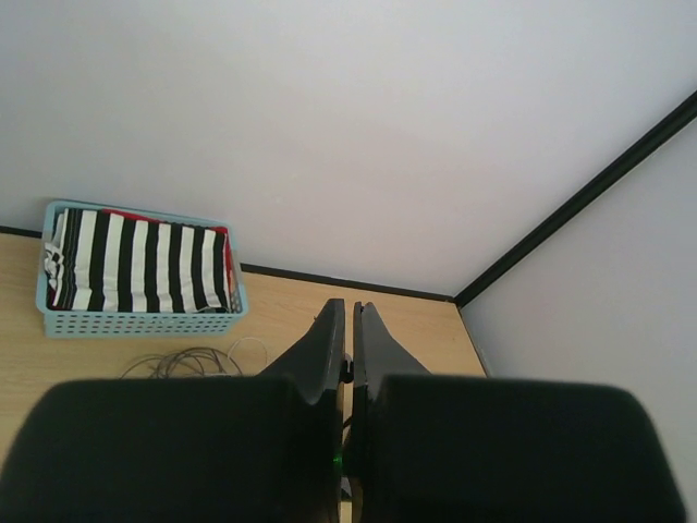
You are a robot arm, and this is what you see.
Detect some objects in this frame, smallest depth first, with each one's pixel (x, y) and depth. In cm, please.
1. light blue plastic basket: [58, 324]; 58.4 cm
2. black white striped cloth: [104, 260]; 66.2 cm

